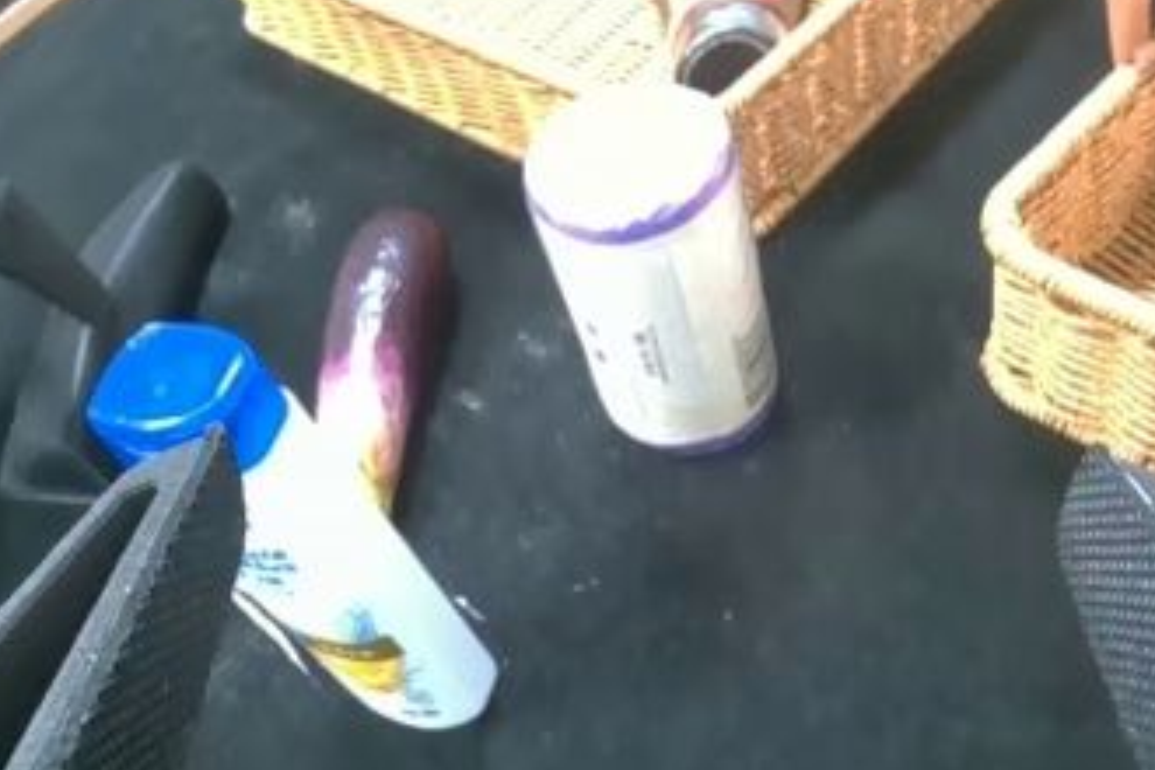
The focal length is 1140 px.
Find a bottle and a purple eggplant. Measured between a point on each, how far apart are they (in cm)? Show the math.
Bottle: at (337, 579), depth ≈ 30.6 cm
Purple eggplant: at (390, 292), depth ≈ 45.4 cm
Difference in the image plane ≈ 10.9 cm
Depth difference = 45.4 - 30.6 = 14.8 cm
Total distance = √(difference in the image plane² + depth difference²) = √(10.9² + 14.8²) = 18.4 cm
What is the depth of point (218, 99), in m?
0.640
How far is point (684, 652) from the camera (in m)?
0.368
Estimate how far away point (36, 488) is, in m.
0.498
